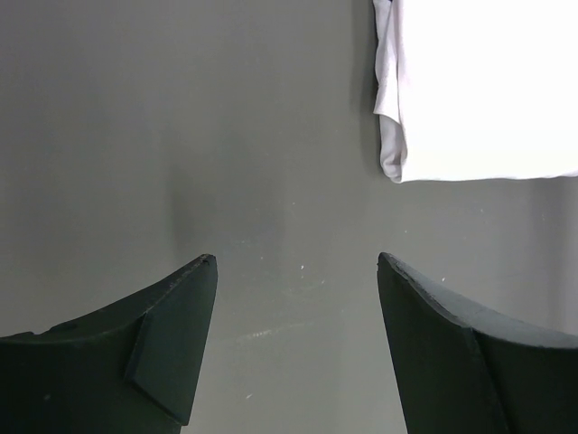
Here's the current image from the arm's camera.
range to the spot at column 433, row 195 = 305mm.
further back: the spot at column 107, row 136 or the spot at column 548, row 222 = The spot at column 548, row 222.
the spot at column 380, row 281 camera depth = 145mm.
the spot at column 86, row 131 depth estimate = 181mm.
measured distance the spot at column 433, row 195 to the spot at column 284, row 172 = 144mm.
the spot at column 83, row 23 / the spot at column 380, row 281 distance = 193mm.
camera depth of the spot at column 83, row 23 = 178mm.
the spot at column 284, row 172 camera range = 237mm.
